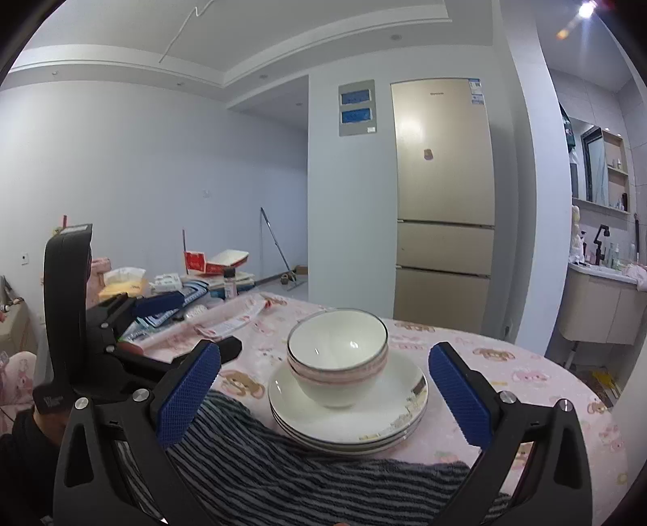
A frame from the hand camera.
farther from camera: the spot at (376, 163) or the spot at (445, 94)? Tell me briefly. the spot at (376, 163)
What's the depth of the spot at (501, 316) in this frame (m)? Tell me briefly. That's 1.46m.
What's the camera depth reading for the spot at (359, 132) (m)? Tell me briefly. It's 1.75m away.
